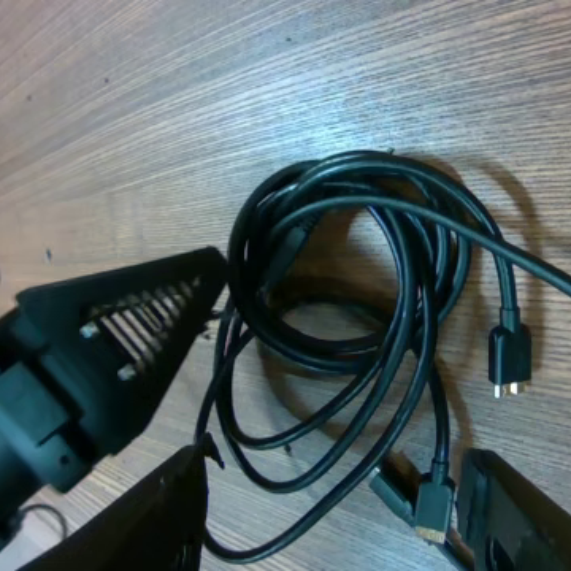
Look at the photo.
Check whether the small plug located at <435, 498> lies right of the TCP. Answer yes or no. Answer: yes
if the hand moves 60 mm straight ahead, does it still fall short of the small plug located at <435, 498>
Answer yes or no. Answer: yes
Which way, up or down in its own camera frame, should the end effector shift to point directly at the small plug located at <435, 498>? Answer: down
